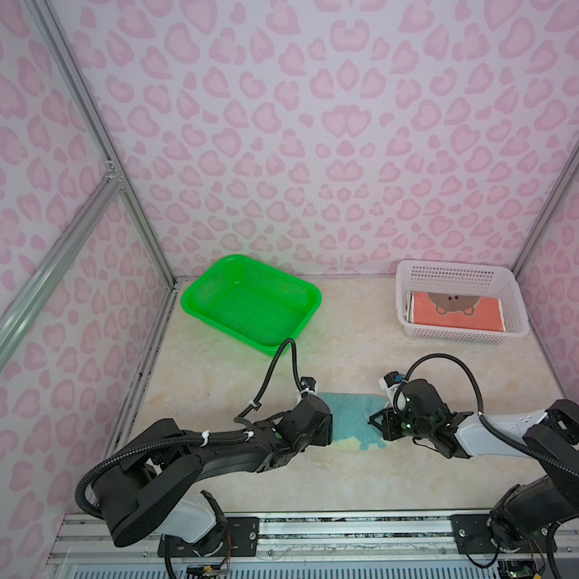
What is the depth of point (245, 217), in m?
1.087
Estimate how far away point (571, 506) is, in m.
0.474
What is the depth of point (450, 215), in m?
1.086
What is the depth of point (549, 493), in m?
0.523
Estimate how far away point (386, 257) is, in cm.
120.5
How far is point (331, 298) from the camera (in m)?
1.185
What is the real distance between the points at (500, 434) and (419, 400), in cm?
19.5
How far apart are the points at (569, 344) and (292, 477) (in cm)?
83.1
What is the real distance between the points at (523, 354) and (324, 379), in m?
0.573
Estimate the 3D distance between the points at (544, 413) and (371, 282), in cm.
75.9
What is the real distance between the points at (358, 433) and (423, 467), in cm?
16.7
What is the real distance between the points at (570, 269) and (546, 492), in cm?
70.7
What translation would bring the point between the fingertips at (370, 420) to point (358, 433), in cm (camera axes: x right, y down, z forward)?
-3.4, 2.2, -3.3
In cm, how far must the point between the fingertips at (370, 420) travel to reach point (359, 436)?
6.1
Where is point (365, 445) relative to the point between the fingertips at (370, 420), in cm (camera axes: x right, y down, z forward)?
-1.8, 4.3, -5.3
